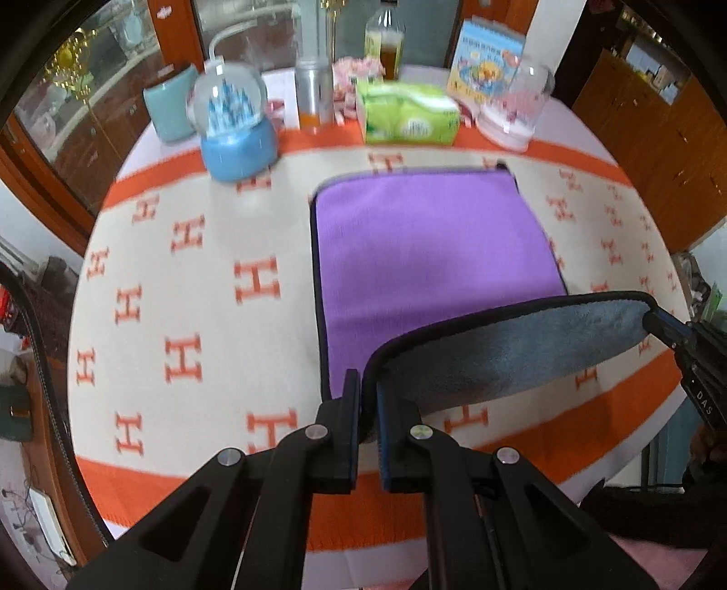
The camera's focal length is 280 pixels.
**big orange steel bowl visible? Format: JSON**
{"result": false}

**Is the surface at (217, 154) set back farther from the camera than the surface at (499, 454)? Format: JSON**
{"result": true}

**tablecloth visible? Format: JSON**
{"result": true}

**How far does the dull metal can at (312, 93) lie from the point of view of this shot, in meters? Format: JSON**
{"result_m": 0.293}

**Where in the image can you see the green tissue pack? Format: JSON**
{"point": [407, 115]}

